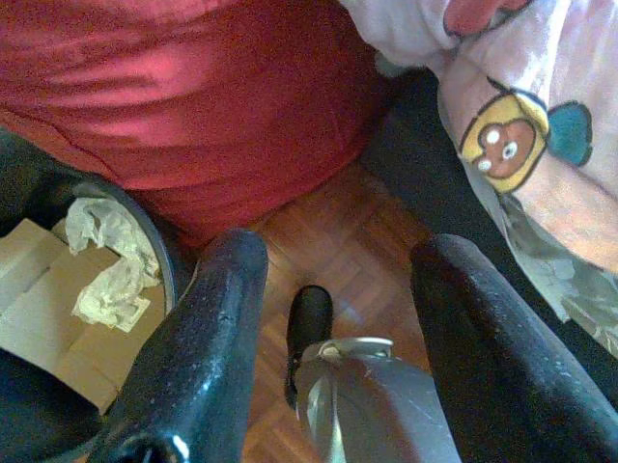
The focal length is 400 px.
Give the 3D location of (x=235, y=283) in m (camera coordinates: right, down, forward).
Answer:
(-0.014, 0.010, 0.073)

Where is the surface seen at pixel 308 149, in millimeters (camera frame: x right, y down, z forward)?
(-2, -103, 489)

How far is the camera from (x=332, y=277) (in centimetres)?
65.5

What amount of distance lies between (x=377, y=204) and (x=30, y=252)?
50.2 cm

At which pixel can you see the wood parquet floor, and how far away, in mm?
(338, 241), 666 mm

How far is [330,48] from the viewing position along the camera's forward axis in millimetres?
342

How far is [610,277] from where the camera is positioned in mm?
383

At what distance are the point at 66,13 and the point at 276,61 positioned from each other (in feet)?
0.511

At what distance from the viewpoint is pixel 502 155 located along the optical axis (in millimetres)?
291

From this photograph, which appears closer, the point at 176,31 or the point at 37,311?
the point at 176,31

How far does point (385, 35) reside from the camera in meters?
0.279

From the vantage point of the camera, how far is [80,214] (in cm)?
47.1

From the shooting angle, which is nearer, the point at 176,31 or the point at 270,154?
the point at 176,31

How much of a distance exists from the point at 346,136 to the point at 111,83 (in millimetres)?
333

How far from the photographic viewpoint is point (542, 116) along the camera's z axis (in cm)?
26.8

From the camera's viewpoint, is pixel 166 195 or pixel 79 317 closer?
pixel 166 195

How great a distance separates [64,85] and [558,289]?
1.687 ft

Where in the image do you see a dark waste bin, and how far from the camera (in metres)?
(165, 260), 0.353 metres

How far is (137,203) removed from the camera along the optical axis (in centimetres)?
41.1
